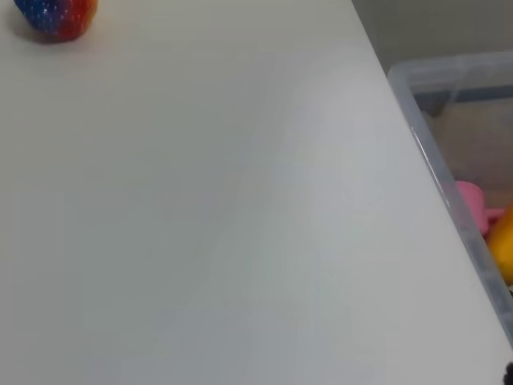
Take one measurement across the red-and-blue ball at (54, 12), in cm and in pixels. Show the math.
Physical span ≈ 5.7 cm
Edge pixels: (21, 12), (95, 12)
Span in the image = 95 − 21 = 74 px
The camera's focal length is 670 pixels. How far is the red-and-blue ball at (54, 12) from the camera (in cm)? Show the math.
Depth = focal length × physical span / span in the image = 670 × 5.7 / 74 = 51.6 cm
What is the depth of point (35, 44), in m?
0.564
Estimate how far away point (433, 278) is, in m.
0.449
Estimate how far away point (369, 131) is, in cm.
52.7
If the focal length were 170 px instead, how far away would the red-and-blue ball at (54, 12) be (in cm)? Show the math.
Depth = focal length × physical span / span in the image = 170 × 5.7 / 74 = 13.1 cm
